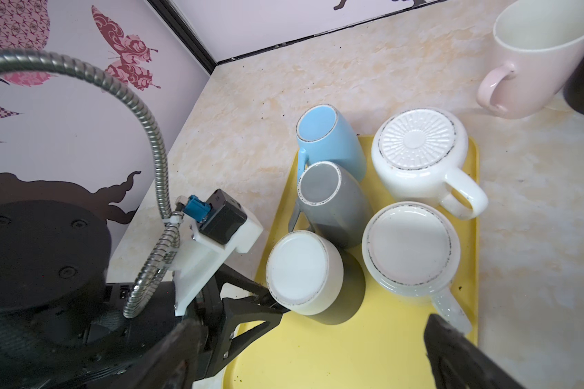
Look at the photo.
Prompt: Sweeping your eyes across this photo in one direction, from which side, left or right, should you start so that the blue mug at (328, 141) is seen before the pink mug at (544, 33)?
Response: left

Prompt: Suppose two copies of the pink mug at (544, 33) slid sideways at the same speed in opposite directions. Which way, right or left, is the one that exits the photo last going?
Response: left

